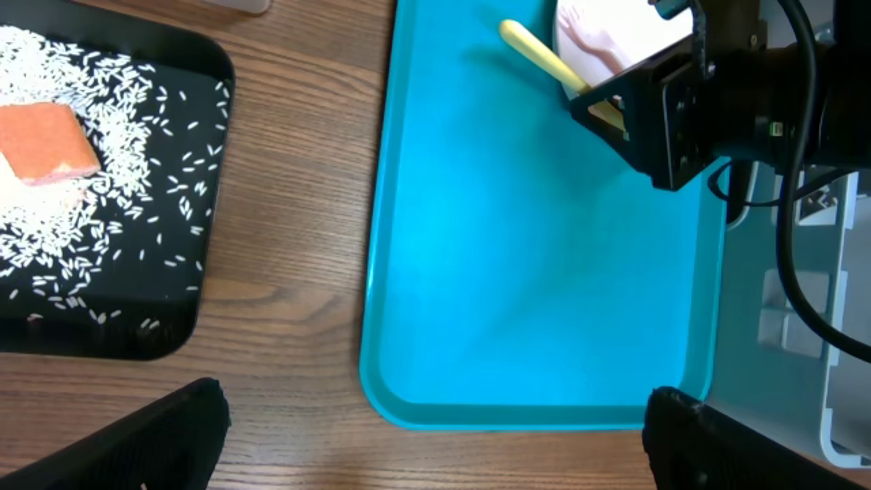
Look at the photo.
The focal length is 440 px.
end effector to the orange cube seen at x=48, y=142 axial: 17.0 cm
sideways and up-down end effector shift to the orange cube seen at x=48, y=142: 21.4 cm left / 1.8 cm up
